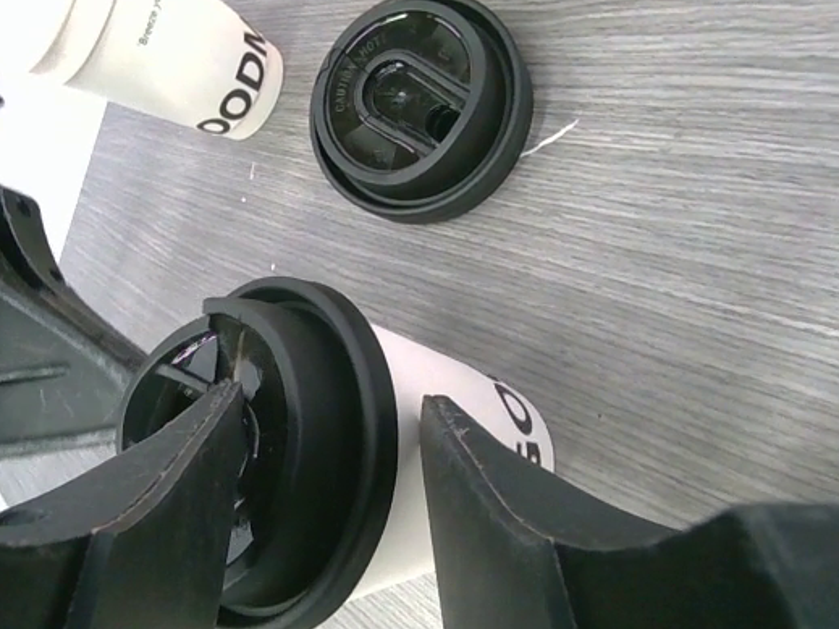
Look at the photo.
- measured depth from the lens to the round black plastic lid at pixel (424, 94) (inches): 9.4
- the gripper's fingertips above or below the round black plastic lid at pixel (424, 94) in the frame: below
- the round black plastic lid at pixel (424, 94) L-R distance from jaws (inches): right by 1.3
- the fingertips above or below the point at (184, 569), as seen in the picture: above
